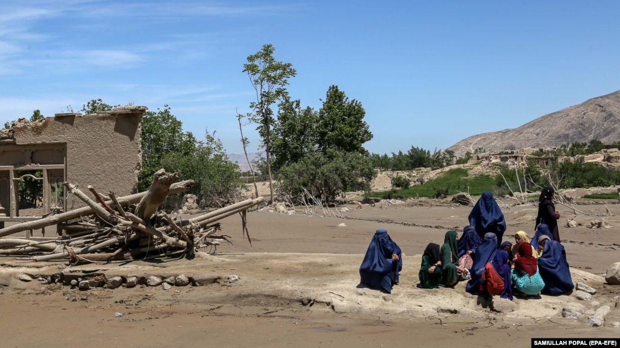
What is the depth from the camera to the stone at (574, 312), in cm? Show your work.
Edges: (561, 311), (584, 312)
True size parallel to the image plane ≈ 28.6 cm
Apparent size = √((584 − 561)² + (312 − 311)²) = 23 px
Focal length ≈ 610 px
Distance from the camera = focal length × true size ÷ apparent size = 610 × 28.6 ÷ 23 = 758.5 cm
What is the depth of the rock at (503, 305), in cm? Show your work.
Edges: (491, 300), (516, 308)
True size parallel to the image plane ≈ 33.8 cm
Apparent size = √((516 − 491)² + (308 − 300)²) = 26 px
Distance from the camera = focal length × true size ÷ apparent size = 610 × 33.8 ÷ 26 = 793.0 cm
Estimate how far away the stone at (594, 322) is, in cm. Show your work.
Edges: (585, 321), (603, 323)
True size parallel to the image plane ≈ 21.4 cm
Apparent size = √((603 − 585)² + (323 − 321)²) = 18 px
Distance from the camera = focal length × true size ÷ apparent size = 610 × 21.4 ÷ 18 = 725.2 cm
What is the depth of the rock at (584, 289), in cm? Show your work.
Edges: (575, 284), (596, 292)
True size parallel to the image plane ≈ 30.8 cm
Apparent size = √((596 − 575)² + (292 − 284)²) = 22 px
Distance from the camera = focal length × true size ÷ apparent size = 610 × 30.8 ÷ 22 = 854.0 cm
